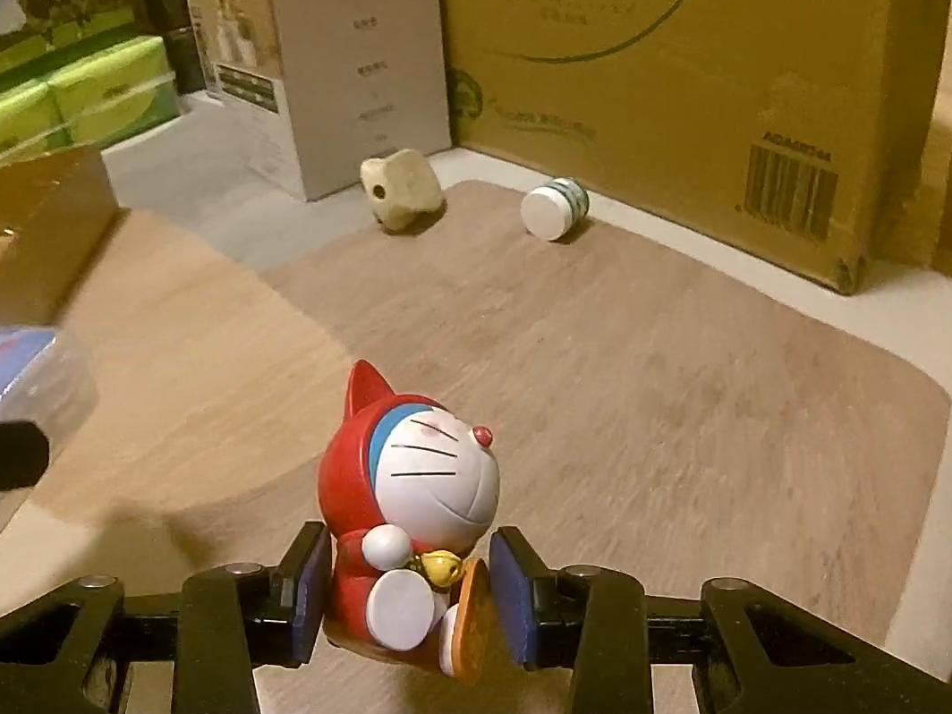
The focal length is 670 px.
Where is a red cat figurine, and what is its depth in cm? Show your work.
Position in the image: (410, 481)
Endpoints: (323, 516), (489, 524)
Apparent span = √((489 - 323)² + (524 - 516)²) = 166 px
Actual span ≈ 3.4 cm
Depth = focal length × actual span / apparent span = 670 × 3.4 / 166 = 13.7 cm
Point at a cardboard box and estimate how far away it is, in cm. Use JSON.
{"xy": [325, 25], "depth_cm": 38.7}
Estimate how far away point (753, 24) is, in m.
0.274
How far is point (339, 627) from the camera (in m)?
0.122
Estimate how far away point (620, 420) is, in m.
0.275
